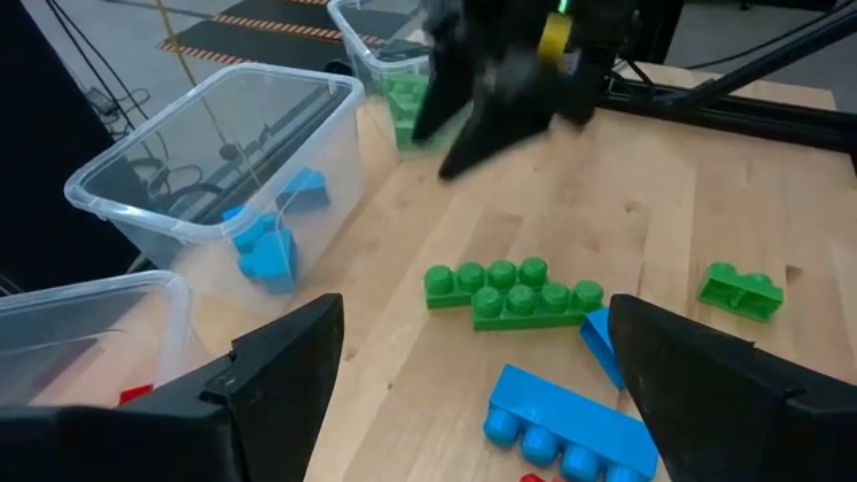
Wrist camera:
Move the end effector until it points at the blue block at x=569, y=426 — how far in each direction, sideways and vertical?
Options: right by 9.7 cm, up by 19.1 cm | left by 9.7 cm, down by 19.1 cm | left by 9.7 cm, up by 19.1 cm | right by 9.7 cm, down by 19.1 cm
right by 9.7 cm, down by 19.1 cm

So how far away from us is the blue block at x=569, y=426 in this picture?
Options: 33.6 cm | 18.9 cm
33.6 cm

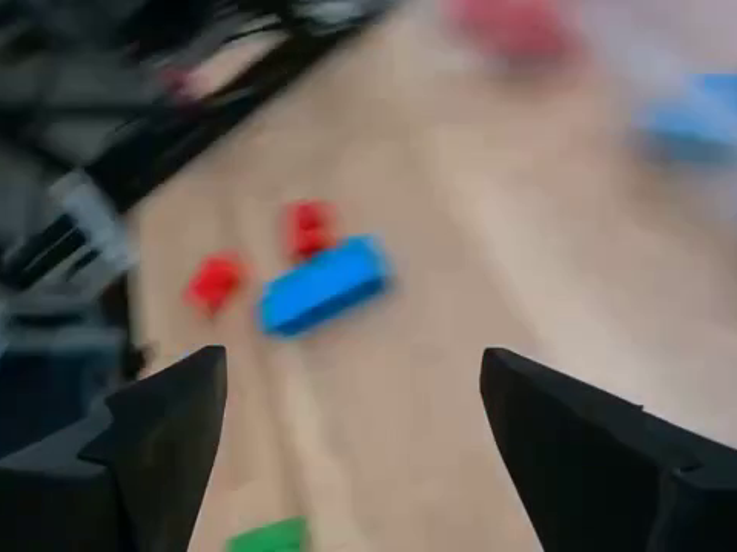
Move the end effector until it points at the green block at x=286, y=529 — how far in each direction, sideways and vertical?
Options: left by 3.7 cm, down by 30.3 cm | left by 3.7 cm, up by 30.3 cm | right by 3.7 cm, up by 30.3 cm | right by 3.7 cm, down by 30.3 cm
left by 3.7 cm, down by 30.3 cm

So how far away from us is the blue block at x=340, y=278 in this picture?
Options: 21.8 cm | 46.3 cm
46.3 cm

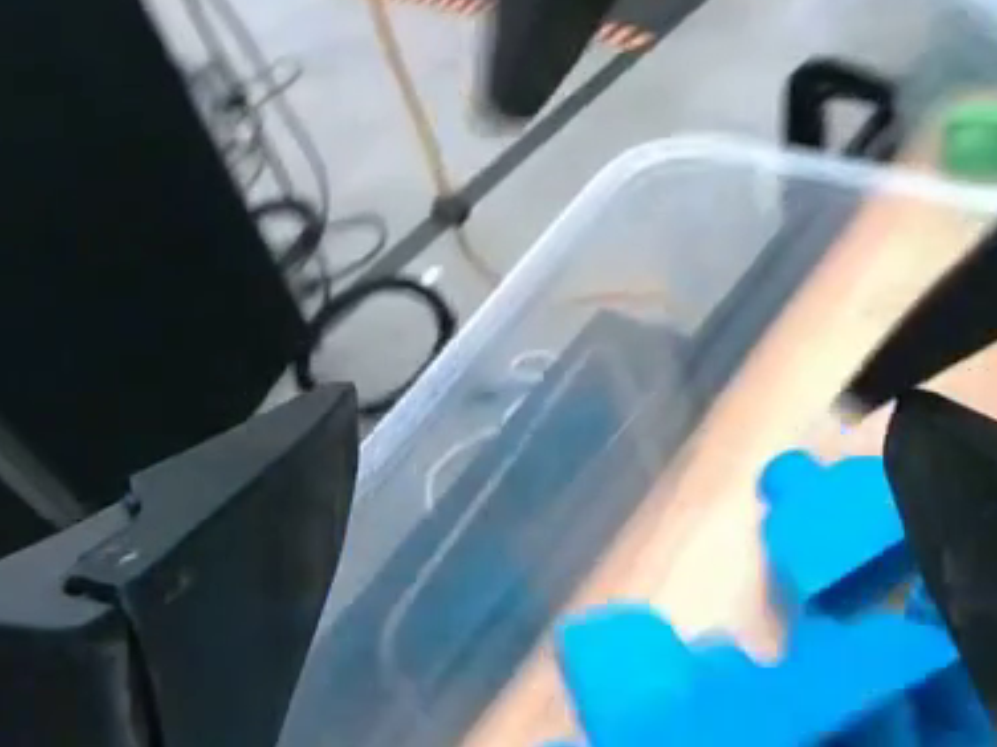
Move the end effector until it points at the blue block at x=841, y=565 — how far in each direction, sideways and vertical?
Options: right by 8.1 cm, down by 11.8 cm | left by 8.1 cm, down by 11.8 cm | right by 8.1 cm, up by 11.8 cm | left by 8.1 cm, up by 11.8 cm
right by 8.1 cm, down by 11.8 cm

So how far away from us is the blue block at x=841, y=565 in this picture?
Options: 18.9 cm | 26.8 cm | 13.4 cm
26.8 cm

